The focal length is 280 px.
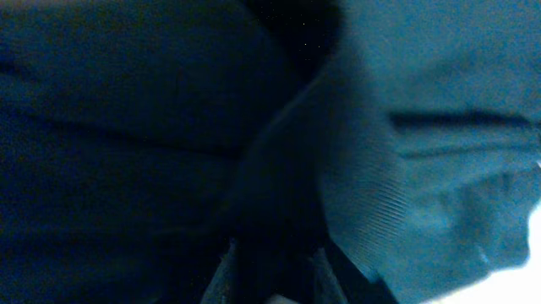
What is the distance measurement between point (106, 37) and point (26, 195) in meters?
0.06

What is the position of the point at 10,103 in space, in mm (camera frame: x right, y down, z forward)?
(-81, -15, 84)

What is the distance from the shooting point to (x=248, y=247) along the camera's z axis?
0.11 meters

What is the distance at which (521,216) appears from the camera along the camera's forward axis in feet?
0.53

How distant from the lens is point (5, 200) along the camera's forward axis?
0.289 ft

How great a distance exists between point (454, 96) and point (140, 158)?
0.460 feet

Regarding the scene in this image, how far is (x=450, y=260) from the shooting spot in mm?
164

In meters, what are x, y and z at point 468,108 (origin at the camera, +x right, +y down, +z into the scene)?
(0.095, -0.021, 0.132)

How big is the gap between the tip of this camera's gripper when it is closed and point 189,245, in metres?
0.04

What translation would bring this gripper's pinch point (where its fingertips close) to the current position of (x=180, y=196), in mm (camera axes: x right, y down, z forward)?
(-34, -17, 9)

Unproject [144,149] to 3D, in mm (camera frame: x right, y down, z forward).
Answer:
(-46, -1, 98)

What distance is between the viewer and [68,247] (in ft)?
0.33

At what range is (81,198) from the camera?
0.314ft

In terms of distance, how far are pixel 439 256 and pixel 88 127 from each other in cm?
19.0

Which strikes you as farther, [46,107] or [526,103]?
[526,103]

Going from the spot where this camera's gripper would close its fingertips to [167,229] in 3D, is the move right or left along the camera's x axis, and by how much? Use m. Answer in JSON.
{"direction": "left", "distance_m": 0.040}

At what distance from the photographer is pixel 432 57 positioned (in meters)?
0.12

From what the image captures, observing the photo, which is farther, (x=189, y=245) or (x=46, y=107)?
(x=189, y=245)

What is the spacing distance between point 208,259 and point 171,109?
0.173ft

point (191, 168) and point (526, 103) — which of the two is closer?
point (191, 168)

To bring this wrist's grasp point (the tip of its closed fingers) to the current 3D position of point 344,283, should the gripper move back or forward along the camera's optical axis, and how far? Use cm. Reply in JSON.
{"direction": "back", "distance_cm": 3.2}

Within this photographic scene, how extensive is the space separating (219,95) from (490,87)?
0.429ft

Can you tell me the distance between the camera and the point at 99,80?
0.09 m

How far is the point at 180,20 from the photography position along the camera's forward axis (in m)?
0.09

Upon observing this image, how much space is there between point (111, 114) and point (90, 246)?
0.05 m
